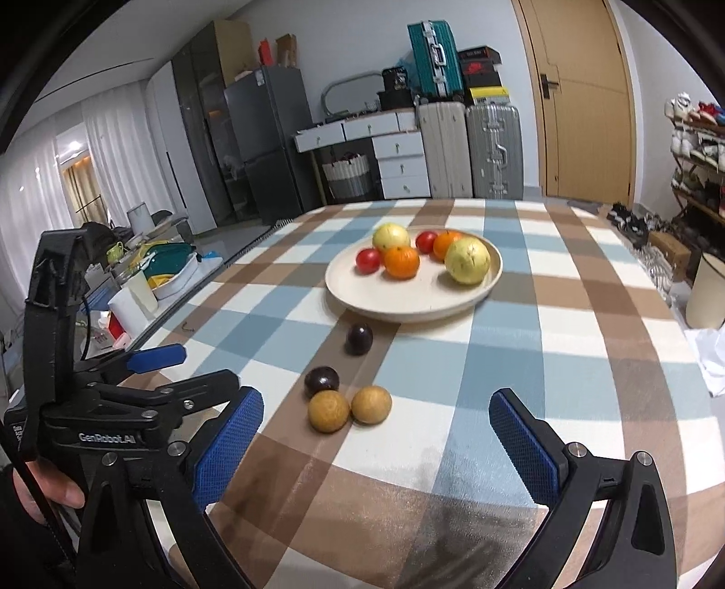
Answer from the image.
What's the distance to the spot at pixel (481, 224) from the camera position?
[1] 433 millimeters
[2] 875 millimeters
1
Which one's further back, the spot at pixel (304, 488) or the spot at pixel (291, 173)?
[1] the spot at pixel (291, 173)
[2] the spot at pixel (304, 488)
1
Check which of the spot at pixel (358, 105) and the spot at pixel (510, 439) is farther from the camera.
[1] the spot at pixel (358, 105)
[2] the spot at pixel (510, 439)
1
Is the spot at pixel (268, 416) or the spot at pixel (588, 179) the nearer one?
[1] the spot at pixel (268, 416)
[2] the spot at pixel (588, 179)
1
